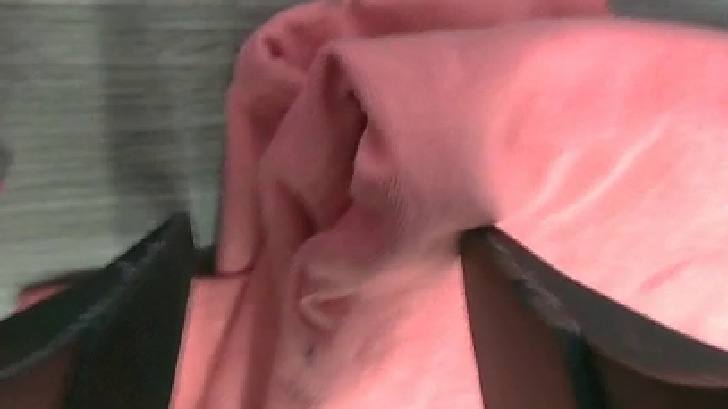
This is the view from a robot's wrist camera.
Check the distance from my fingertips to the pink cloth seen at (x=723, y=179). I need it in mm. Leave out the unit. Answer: 93
